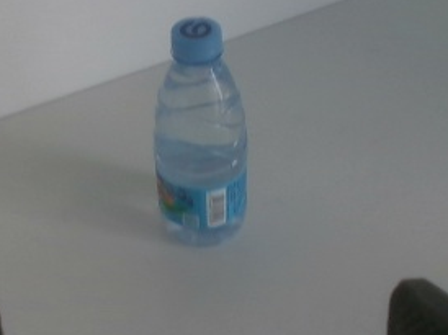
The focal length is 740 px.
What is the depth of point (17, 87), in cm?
66.2
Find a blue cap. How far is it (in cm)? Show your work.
Pixel: (195, 31)
Endpoints: (172, 40), (221, 40)
Span in the image = 221 − 172 = 49 px
Actual span ≈ 3.0 cm
Distance from the camera = focal length × actual span / span in the image = 740 × 3.0 / 49 = 45.3 cm
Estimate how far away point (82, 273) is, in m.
0.530
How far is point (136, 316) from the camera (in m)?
0.497
